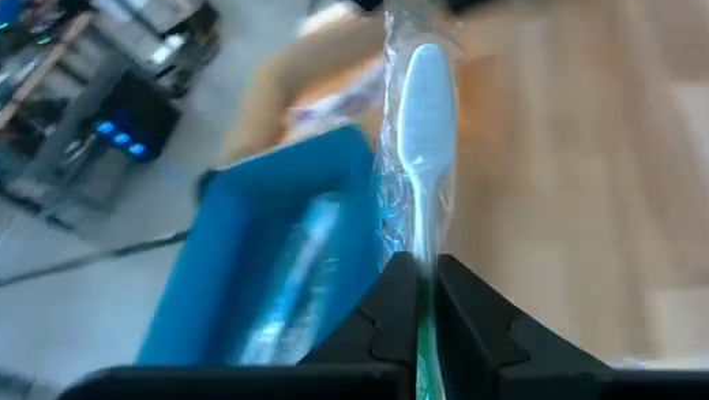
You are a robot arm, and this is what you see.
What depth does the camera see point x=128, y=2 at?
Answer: 410.9 cm
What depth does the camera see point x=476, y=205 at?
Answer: 32.8 cm
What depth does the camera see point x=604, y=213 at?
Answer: 26.5 cm
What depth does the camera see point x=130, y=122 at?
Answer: 313.5 cm
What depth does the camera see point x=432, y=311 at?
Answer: 9.2 cm
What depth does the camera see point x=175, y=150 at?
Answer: 317.3 cm
